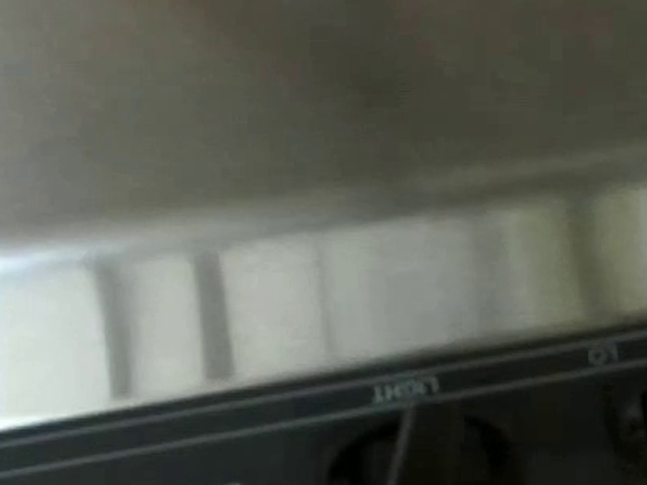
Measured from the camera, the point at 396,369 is 186mm away.
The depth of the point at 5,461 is 191mm.
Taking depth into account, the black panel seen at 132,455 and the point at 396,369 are 42mm apart.
